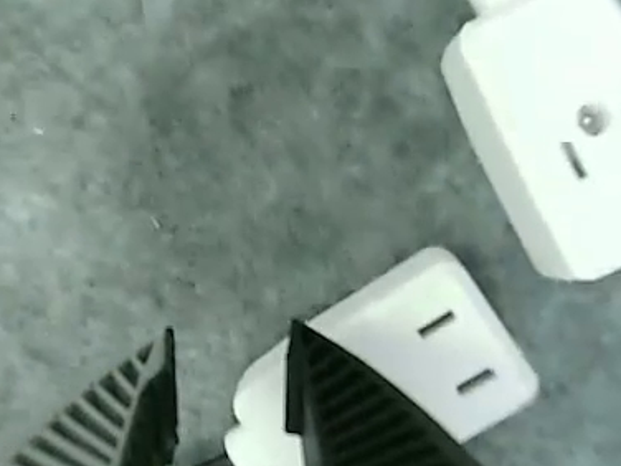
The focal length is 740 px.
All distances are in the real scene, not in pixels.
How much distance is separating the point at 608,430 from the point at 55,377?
0.114 metres

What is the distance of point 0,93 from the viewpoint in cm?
14.1

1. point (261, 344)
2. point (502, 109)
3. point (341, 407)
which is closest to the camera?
point (341, 407)

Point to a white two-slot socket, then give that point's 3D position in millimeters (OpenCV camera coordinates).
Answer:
[428,354], at (20, 21, 131)

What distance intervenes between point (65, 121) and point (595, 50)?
0.319ft

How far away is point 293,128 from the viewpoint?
5.77 inches

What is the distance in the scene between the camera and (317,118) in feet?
0.481

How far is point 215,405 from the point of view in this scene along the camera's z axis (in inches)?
5.99

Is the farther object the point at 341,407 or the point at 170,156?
the point at 170,156

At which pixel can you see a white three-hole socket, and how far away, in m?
(585, 141), 0.131 m

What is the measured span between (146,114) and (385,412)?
75 mm

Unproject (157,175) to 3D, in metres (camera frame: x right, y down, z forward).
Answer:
(-0.030, -0.011, 0.145)

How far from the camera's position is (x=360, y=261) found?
151 millimetres

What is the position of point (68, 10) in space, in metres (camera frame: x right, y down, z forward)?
(-0.046, -0.043, 0.140)

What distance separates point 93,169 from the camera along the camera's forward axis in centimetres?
14.4

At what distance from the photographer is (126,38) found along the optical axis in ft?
0.464

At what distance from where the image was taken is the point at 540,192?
13.2cm

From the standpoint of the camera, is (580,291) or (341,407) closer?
(341,407)

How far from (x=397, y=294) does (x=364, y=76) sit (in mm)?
44
